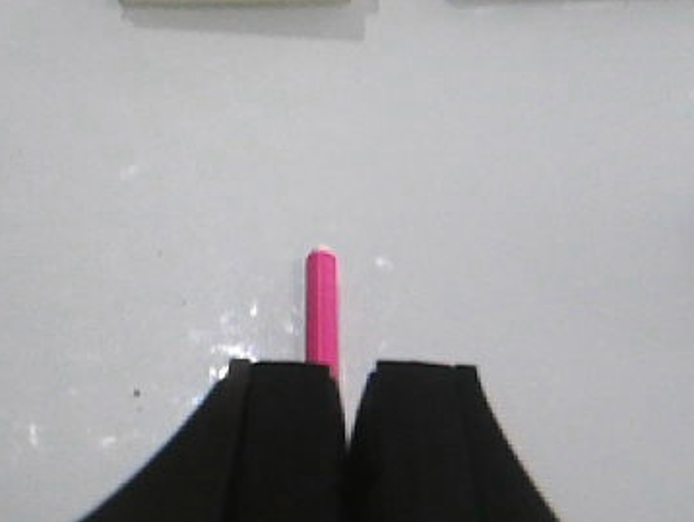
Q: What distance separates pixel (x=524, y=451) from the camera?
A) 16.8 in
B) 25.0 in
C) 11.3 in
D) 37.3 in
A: A)
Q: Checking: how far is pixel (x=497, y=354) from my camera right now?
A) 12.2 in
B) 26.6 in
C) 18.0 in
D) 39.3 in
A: C)
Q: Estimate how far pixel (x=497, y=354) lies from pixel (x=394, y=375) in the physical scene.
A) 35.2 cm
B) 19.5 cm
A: A)
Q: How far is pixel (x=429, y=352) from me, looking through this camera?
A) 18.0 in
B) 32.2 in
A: A)
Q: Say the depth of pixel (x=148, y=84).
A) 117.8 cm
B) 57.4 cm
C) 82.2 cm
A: B)
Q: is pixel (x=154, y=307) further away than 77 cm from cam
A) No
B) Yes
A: A)
